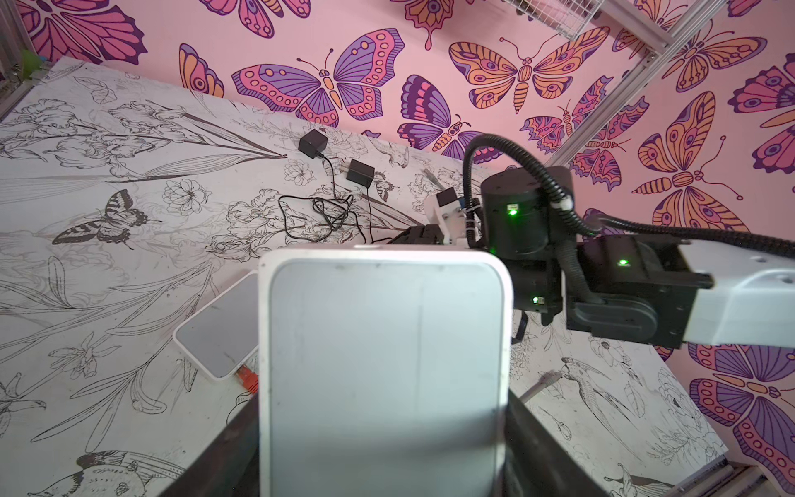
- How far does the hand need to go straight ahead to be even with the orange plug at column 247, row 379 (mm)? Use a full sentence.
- The approach depth from the fingertips to the orange plug at column 247, row 379 is about 134 mm.
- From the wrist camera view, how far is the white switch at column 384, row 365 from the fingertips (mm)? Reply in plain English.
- Straight-line range from the fingertips to the white switch at column 384, row 365: 26 mm.
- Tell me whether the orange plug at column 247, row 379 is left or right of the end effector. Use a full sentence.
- Relative to the gripper, the orange plug at column 247, row 379 is on the left.
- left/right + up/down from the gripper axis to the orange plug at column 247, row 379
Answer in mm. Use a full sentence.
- In gripper coordinates, pointing the fingers straight at the orange plug at column 247, row 379 calls for a shift of 132 mm left and 153 mm down.
